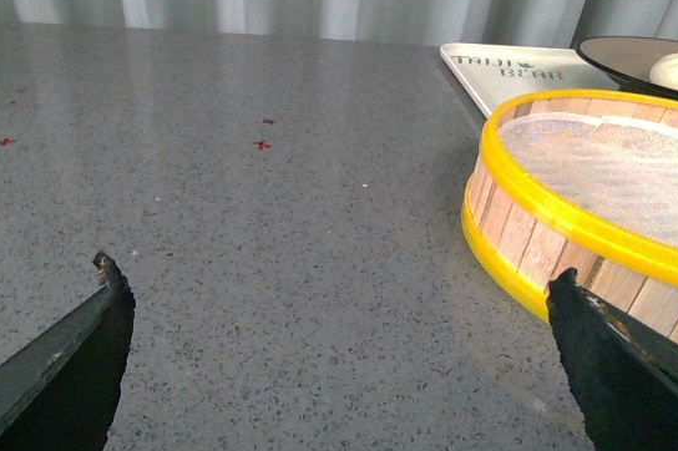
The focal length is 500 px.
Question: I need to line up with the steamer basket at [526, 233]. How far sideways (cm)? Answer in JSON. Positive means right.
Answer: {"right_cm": 11.4}

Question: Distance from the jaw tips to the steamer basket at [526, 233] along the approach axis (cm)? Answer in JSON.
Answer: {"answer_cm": 13.6}

